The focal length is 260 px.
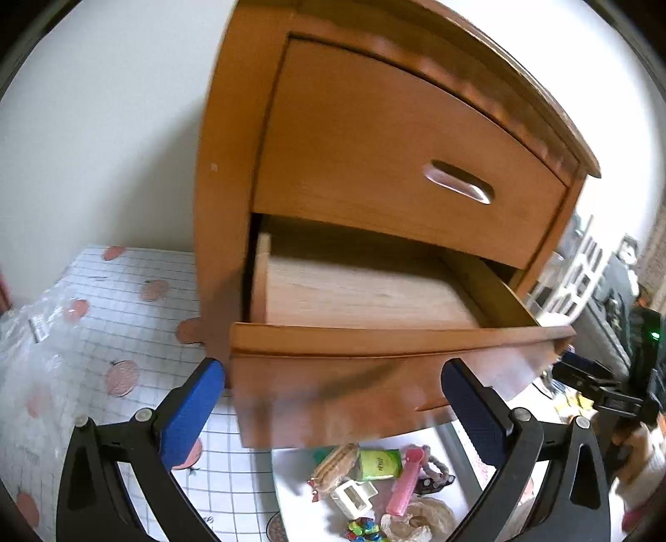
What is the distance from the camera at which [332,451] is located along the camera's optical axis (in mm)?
275

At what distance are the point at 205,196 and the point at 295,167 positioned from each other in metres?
0.076

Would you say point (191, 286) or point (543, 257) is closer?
point (543, 257)

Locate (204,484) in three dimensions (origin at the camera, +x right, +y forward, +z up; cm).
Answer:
(-16.7, 22.6, -25.8)

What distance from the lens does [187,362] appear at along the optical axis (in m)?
0.363

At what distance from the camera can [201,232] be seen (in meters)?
0.197

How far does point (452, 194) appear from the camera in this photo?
0.732 ft

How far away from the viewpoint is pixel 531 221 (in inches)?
10.16

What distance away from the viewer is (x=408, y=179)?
20.8cm

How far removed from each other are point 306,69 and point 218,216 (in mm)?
136

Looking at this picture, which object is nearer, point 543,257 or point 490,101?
point 490,101

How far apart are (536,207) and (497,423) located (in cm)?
31.8

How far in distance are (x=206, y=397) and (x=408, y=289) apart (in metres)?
0.323

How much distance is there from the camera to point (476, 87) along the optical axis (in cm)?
14.8

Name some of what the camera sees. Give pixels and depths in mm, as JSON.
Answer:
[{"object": "gridded tablecloth", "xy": [124, 292], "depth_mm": 419}, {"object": "green packet", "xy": [380, 463], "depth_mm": 292}, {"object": "white clip", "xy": [354, 498], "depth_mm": 243}, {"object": "pink clip", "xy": [401, 483], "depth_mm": 260}]

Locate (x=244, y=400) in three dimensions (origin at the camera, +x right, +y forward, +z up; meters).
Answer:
(-0.049, 0.128, -0.064)

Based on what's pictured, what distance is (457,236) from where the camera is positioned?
257 millimetres

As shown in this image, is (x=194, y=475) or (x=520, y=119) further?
(x=194, y=475)
